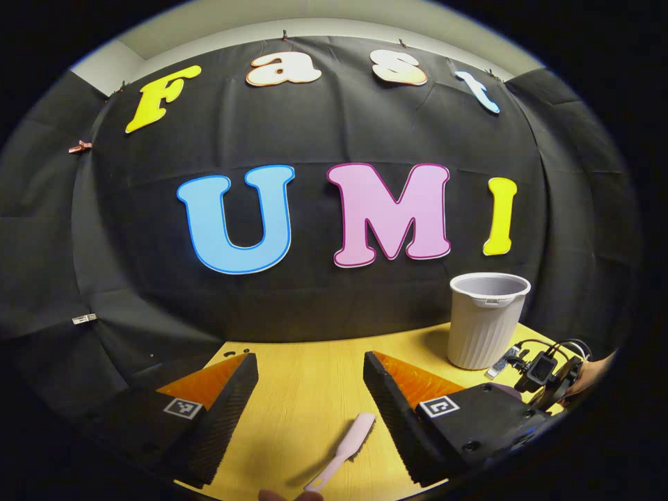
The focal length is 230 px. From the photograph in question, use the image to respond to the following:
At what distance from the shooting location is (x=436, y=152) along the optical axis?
545mm

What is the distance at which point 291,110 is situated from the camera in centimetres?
48.1

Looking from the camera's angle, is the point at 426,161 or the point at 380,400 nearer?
the point at 380,400

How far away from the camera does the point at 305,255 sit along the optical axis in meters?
0.57

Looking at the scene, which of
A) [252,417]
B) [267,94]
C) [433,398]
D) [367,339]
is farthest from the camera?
[367,339]

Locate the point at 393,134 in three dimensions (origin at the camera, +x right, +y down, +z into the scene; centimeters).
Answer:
(17.4, -35.9, 52.2)

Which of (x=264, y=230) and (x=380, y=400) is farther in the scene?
(x=264, y=230)

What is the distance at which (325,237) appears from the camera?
56.4cm

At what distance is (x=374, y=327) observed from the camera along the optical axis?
0.65 m

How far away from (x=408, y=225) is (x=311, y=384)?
53.5cm

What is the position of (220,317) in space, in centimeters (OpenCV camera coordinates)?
(-34.1, 23.3, 58.4)

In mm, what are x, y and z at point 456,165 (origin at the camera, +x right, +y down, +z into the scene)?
(382, -291, 559)

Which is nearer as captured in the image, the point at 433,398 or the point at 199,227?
the point at 433,398

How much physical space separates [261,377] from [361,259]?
457mm

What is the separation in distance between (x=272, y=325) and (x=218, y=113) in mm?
729

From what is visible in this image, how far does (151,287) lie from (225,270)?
30.0cm

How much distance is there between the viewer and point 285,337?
0.63 meters

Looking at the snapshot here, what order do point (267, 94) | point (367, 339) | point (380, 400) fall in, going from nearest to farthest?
point (380, 400) → point (267, 94) → point (367, 339)

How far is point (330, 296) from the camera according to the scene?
60.9cm

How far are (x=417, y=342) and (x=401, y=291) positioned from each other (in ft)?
0.67

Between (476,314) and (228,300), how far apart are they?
65.5 cm

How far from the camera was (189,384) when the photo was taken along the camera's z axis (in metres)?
0.08

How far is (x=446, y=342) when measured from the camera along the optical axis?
0.58 m
